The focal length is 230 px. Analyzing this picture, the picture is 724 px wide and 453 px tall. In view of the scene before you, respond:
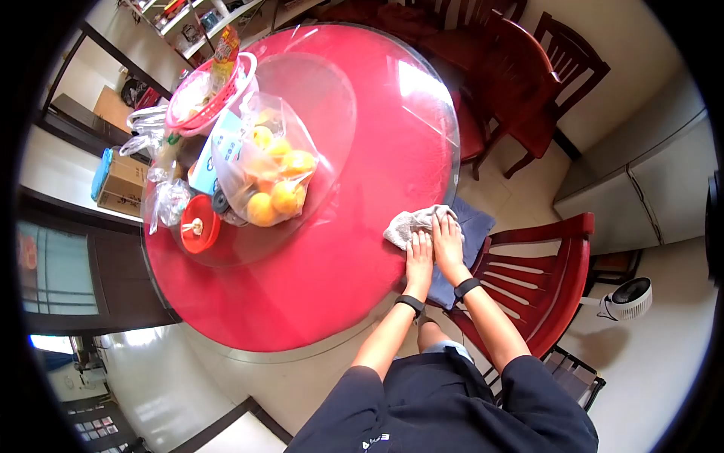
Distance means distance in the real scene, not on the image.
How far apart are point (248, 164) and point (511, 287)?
0.747 m

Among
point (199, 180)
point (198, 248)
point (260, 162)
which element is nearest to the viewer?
point (260, 162)

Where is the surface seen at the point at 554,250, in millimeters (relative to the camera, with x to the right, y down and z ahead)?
(484, 54, 465)

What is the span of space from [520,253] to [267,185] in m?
0.733

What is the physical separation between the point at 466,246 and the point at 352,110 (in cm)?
61.2

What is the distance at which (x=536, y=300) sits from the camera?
46.1cm

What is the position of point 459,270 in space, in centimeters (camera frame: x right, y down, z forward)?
(19.0, 8.6, 46.3)

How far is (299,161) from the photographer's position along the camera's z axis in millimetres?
522

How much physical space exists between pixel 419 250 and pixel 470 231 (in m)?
0.378

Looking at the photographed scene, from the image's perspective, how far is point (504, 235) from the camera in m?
0.720

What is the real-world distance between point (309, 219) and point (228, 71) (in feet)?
1.785

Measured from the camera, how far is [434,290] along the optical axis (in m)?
0.798

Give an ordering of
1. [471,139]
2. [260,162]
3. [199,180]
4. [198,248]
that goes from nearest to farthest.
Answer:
[260,162], [199,180], [198,248], [471,139]

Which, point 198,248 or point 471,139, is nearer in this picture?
point 198,248

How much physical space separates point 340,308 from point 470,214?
570 millimetres

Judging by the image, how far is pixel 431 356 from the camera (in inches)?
20.50

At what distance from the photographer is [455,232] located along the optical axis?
0.519 m

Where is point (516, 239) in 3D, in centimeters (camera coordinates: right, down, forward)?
(47.1, 3.0, 64.2)

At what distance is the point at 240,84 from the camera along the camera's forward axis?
54.7 cm

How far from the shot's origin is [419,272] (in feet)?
1.667

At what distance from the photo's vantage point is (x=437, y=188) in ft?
1.896

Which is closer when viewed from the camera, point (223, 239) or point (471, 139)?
point (223, 239)

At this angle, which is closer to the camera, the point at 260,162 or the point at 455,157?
the point at 260,162
